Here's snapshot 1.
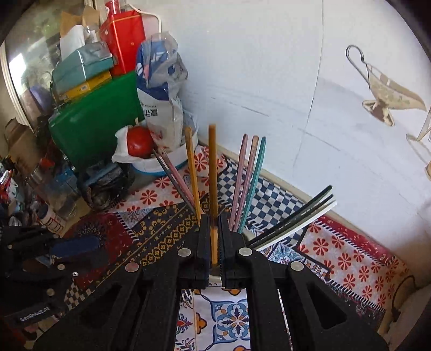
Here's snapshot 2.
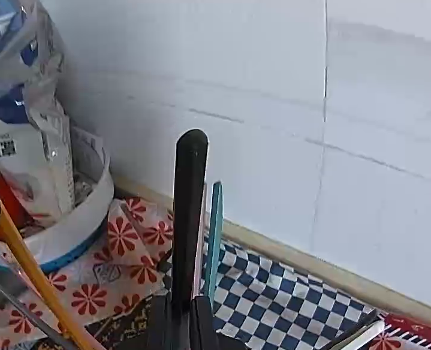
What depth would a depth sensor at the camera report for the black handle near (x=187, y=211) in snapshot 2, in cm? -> 9.4 cm
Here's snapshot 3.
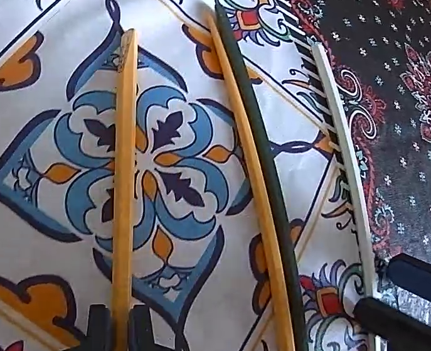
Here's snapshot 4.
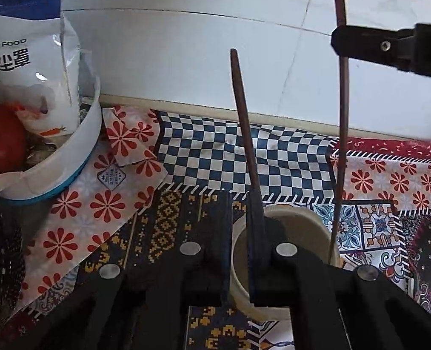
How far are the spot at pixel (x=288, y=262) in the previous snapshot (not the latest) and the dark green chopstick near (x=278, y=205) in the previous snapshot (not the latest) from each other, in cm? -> 2.3 cm
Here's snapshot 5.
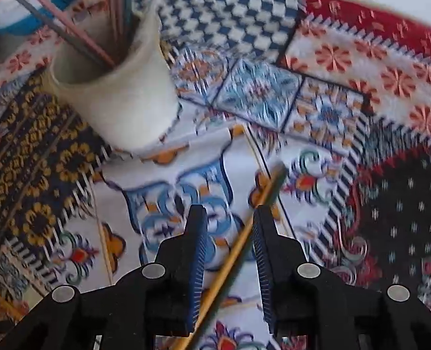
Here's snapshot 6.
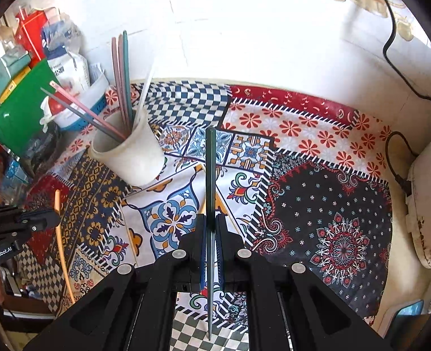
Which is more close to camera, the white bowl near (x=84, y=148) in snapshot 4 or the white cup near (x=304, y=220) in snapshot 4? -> The white cup
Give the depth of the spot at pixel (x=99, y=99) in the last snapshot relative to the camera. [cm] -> 31.9 cm
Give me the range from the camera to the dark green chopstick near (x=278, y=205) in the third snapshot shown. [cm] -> 15.3 cm
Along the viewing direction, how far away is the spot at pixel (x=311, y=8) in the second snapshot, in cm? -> 20.5 cm
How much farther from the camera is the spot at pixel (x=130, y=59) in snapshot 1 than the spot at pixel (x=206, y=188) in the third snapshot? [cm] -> 17.1 cm
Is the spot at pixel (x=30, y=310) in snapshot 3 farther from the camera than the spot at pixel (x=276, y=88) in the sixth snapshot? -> No
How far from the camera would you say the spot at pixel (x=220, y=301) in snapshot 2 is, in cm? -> 36.0 cm
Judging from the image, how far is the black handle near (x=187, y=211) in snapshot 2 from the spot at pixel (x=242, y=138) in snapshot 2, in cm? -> 21.8 cm
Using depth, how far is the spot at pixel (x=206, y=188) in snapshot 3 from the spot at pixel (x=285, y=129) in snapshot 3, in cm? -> 5.1 cm
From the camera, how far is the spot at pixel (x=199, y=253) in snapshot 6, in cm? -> 8.0 cm
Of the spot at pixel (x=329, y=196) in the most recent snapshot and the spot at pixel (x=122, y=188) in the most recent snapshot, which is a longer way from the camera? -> The spot at pixel (x=122, y=188) in the most recent snapshot
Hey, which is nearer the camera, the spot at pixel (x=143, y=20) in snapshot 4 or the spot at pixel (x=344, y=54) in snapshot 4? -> The spot at pixel (x=344, y=54) in snapshot 4
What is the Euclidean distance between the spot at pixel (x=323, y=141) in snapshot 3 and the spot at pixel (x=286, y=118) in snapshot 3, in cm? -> 2.3 cm
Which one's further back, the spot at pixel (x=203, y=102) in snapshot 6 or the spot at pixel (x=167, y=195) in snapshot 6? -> The spot at pixel (x=203, y=102) in snapshot 6
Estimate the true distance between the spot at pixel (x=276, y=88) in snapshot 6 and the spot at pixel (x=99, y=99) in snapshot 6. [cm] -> 38.7 cm
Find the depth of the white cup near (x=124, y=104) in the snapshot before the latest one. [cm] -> 19.5 cm
